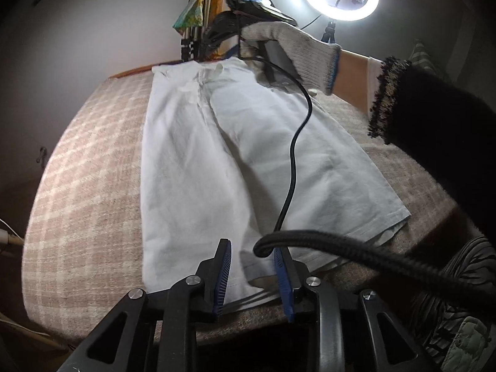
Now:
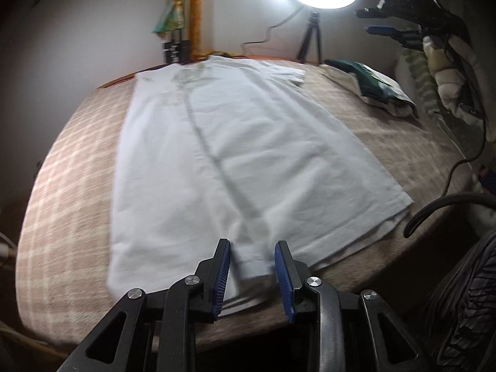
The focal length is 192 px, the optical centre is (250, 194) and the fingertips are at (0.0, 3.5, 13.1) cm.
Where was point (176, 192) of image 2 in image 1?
[206, 194]
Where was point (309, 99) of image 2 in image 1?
[323, 111]
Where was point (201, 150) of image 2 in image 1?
[226, 155]
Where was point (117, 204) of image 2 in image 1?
[147, 201]
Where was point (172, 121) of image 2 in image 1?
[196, 122]
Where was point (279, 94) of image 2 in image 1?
[296, 104]
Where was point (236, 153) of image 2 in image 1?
[259, 160]
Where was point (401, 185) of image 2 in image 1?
[401, 199]
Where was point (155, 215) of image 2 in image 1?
[187, 214]
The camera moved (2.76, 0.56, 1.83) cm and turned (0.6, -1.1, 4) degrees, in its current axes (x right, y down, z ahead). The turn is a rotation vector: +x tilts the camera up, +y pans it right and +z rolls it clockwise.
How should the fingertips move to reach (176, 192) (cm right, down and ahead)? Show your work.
Match in image 1: (206, 194)
Lens distortion: too large to triangulate
Estimated depth ≈ 16.0 cm
Right of the camera ≈ -6.5 cm
Down from the camera ≈ -0.1 cm
From the fingertips = (right, down, depth) - fingertips = (-6.5, -0.1, 16.0) - (0.0, 3.5, 13.1) = (-6.5, -3.6, 2.9) cm
Between the fingers? no
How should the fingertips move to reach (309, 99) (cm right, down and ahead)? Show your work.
Match in image 1: (323, 111)
Lens distortion: too large to triangulate
Estimated depth ≈ 28.0 cm
Right of the camera ≈ 9.8 cm
Down from the camera ≈ -15.7 cm
From the fingertips = (right, down, depth) - fingertips = (9.8, -15.7, 28.0) - (0.0, 3.5, 13.1) = (9.8, -19.2, 14.9) cm
Between the fingers? no
